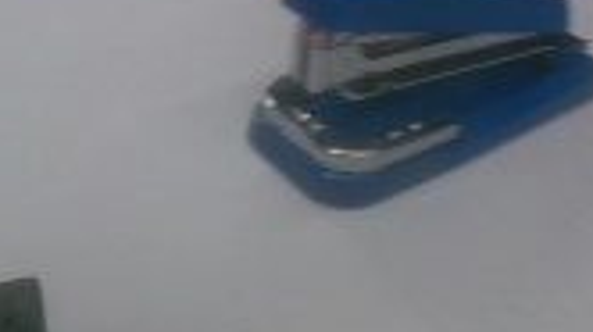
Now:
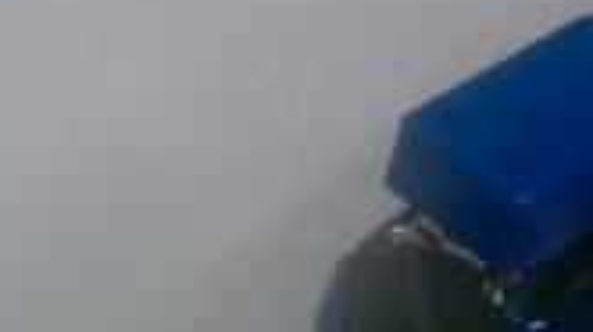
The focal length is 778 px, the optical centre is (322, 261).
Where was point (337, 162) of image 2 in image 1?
[280, 63]
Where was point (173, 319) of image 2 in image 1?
[165, 115]
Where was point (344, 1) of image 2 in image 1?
out of view
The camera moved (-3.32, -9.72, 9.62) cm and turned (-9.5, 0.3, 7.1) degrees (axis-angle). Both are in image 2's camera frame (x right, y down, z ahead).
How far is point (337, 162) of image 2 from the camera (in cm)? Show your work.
Match in image 1: (280, 63)
Lens distortion: small
Without the rotation = (280, 63) rotated by (9.5, -0.3, -7.1) degrees = (239, -74)
Parallax in y = -74 - 162 = -236 px
Pixels from centre = -74 - 261 = -335 px
Depth = (focal length * move down - pixels from centre * move ahead) / parallax = (778 * (-9.72) - (-335) * 9.62) / (-236) = (-7562.16 - (-3222.7)) / (-236) = -4339.46 / (-236) = 18.4 cm
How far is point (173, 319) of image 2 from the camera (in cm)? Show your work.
Match in image 1: (165, 115)
Lens distortion: small
Without the rotation = (165, 115) rotated by (9.5, -0.3, -7.1) degrees = (128, -2)
Parallax in y = -2 - 319 = -321 px
Pixels from centre = -2 - 261 = -263 px
Depth = (focal length * move down - pixels from centre * move ahead) / parallax = (778 * (-9.72) - (-263) * 9.62) / (-321) = (-7562.16 - (-2530.06)) / (-321) = -5032.1 / (-321) = 15.7 cm
